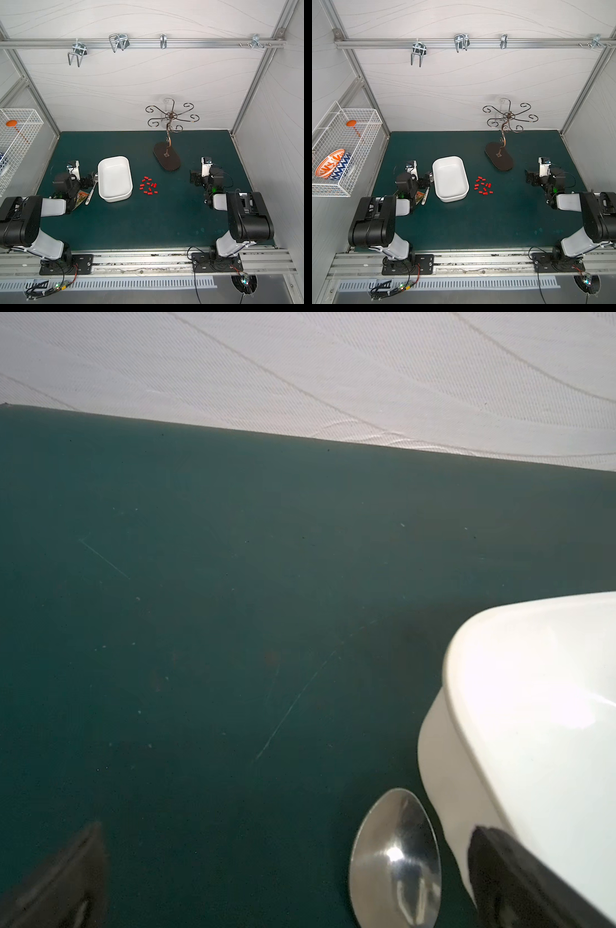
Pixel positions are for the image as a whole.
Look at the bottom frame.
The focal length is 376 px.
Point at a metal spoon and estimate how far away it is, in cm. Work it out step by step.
Location: (396, 864)
Edges: (348, 884), (441, 884)
Apparent span = 441 − 348 = 93 px
True span ≈ 3.6 cm
Depth = focal length × true span ÷ apparent span = 376 × 3.6 ÷ 93 = 14.6 cm
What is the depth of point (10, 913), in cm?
6.6
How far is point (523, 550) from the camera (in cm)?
30.5
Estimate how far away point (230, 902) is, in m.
0.140
